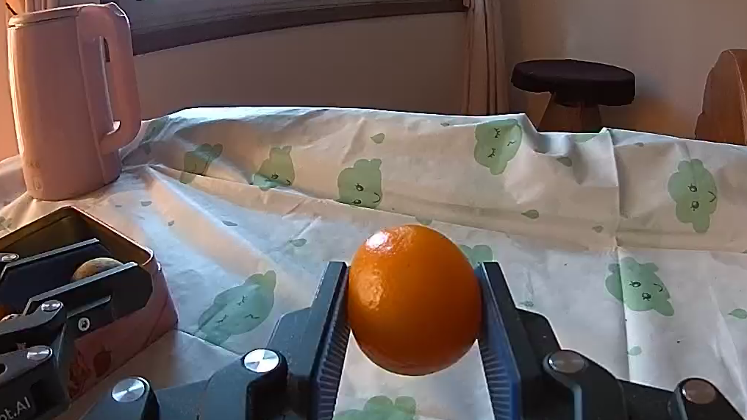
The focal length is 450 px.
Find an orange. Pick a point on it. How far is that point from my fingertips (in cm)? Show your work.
Where the fingertips would meet: pixel (412, 282), depth ≈ 12.9 cm
Orange: pixel (413, 296), depth ≈ 9.9 cm
Forward = object depth − fingertip depth = 9.9 − 12.9 = -3.0 cm
Right of the fingertips ≈ 0.0 cm
Down from the fingertips ≈ -0.5 cm
Straight-line distance = √(forward² + right² + down²) = √((-3.0)² + 0.0² + (-0.5)²) = 3.0 cm
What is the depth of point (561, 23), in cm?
234.5
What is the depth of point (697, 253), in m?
0.29
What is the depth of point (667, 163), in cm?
33.4
